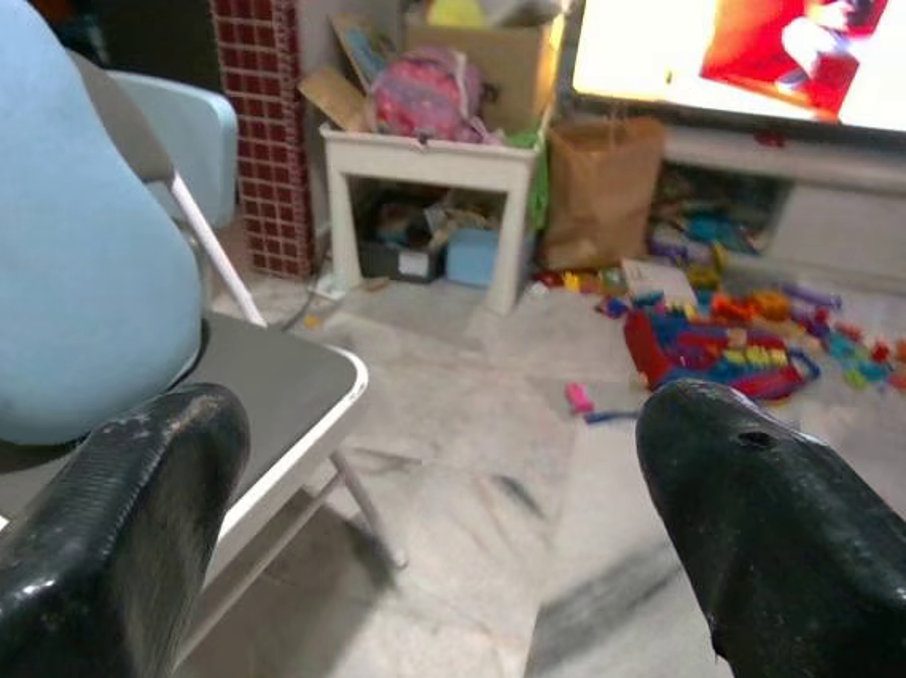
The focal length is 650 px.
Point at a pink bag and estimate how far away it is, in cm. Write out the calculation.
Location: (425, 96)
Endpoints: (371, 89), (480, 96)
Span in the image = √((480 - 371)² + (96 - 89)²) = 109 px
True span ≈ 24.3 cm
Depth = focal length · true span / span in the image = 650 · 24.3 / 109 = 144.9 cm
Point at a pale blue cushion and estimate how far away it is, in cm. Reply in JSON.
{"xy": [43, 295], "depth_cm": 63.1}
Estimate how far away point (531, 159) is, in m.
1.335
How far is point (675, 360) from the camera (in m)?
1.395
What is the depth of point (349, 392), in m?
0.740
